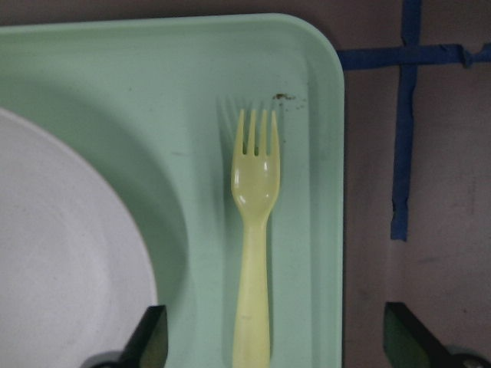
How far in the gripper's pointing direction does the fork lie beyond the fingertips, in centimeters? Just the number.
Answer: 4.6
If the gripper moves 10 centimetres in the direction it points, is it still short of the plate located at (77,284), or not?
Answer: No
The fork relative to the end effector axis, up/down, as seen from the wrist camera, in centimeters? Just the number. Use signs: + is up.
Answer: 6.2
In the left-right direction, how far is the plate located at (77,284) from the fingers, in centimeters? Just the number. Count left as positive.
Answer: 11.6
